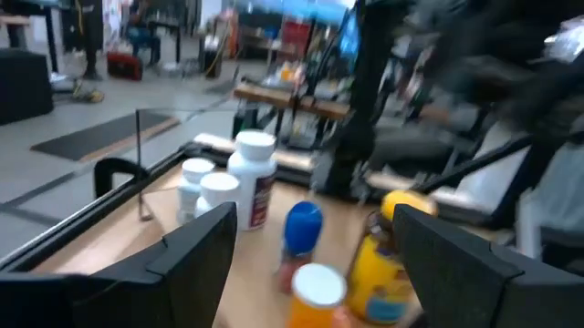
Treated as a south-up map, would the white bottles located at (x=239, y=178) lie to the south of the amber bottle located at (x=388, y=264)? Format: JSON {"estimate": "yes"}
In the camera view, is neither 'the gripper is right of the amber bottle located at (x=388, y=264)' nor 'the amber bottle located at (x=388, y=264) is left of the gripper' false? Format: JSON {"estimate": "no"}
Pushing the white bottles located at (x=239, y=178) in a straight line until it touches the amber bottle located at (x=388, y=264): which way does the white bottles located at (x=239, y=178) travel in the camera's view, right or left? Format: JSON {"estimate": "right"}
